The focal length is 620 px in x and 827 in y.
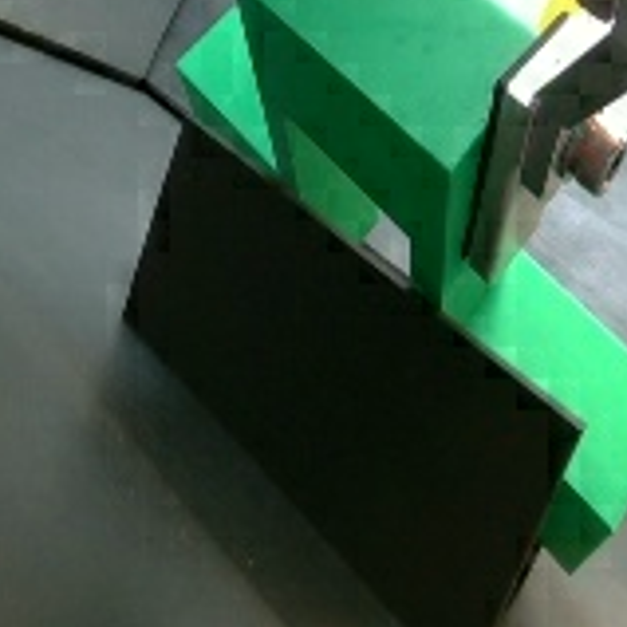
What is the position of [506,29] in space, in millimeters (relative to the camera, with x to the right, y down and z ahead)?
(51, -57, 158)

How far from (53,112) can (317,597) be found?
0.26m

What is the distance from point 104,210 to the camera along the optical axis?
0.25 meters

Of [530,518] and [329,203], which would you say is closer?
[530,518]

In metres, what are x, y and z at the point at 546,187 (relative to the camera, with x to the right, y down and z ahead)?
(0.054, -0.022, 0.140)

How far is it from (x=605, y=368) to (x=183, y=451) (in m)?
0.14

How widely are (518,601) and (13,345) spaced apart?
139 mm

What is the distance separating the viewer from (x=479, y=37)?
0.16 meters

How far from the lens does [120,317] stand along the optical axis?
0.602 feet

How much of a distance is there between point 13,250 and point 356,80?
0.11m

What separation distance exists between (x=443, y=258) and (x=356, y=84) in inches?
1.72

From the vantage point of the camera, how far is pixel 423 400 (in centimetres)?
13.6

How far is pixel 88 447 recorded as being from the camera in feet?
0.43

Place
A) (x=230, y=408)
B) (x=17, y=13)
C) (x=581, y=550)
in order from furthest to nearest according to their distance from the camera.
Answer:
1. (x=17, y=13)
2. (x=581, y=550)
3. (x=230, y=408)

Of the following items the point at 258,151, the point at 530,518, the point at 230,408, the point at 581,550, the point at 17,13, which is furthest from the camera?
the point at 17,13

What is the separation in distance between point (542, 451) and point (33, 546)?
0.308 feet

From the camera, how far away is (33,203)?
0.22m

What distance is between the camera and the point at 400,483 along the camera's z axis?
0.457 ft

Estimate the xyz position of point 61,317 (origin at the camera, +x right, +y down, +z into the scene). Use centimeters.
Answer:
(-6.6, 0.1, 16.7)

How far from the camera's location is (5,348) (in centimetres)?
14.4

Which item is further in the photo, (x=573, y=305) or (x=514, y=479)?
(x=573, y=305)

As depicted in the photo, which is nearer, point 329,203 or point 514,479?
point 514,479

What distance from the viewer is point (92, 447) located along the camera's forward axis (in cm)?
13.3
